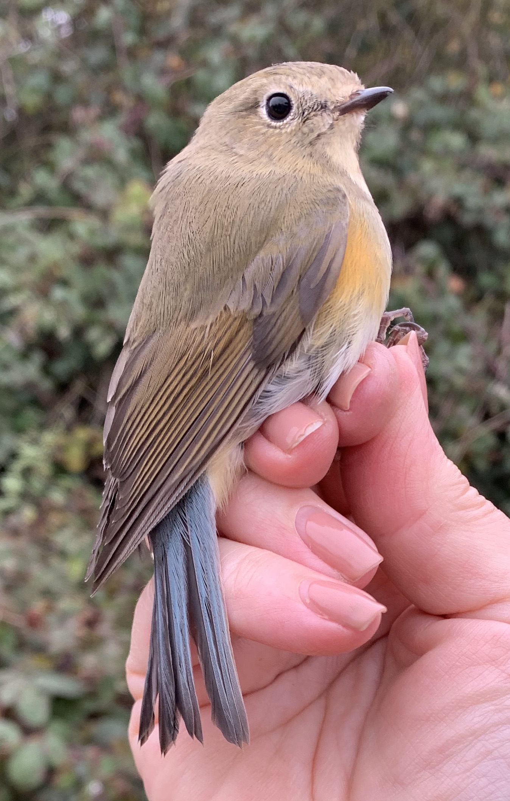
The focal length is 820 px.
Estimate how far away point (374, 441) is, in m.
0.14
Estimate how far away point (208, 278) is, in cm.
14.3
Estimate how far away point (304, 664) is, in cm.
15.2
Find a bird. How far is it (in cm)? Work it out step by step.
Position in the image: (235, 350)
Edges: (139, 739), (307, 61)
Span in pixels = sqrt((307 - 139)^2 + (739 - 61)^2) = 699 px
Physical span: about 12.0 cm
Distance from the camera = focal length * physical span / span in pixels = 820 * 12.0 / 699 = 14.1 cm
